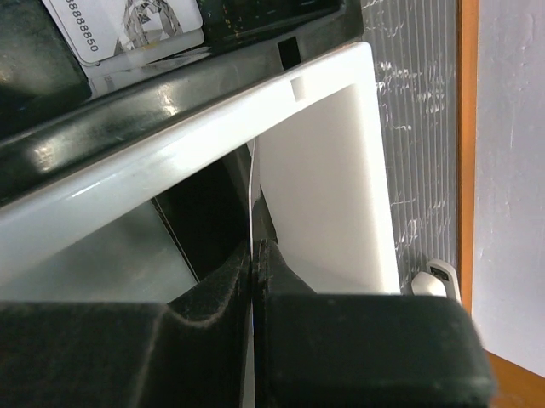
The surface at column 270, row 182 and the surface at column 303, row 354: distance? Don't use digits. fourteen centimetres
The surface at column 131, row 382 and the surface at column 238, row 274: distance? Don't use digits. seven centimetres
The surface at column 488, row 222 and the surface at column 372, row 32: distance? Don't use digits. thirty-five centimetres
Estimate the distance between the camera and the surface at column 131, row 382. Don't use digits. three centimetres
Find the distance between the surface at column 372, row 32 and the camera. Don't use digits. twenty-three centimetres
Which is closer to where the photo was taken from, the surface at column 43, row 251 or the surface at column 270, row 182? the surface at column 43, row 251
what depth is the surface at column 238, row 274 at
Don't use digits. ten centimetres
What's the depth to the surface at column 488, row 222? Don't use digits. forty-six centimetres
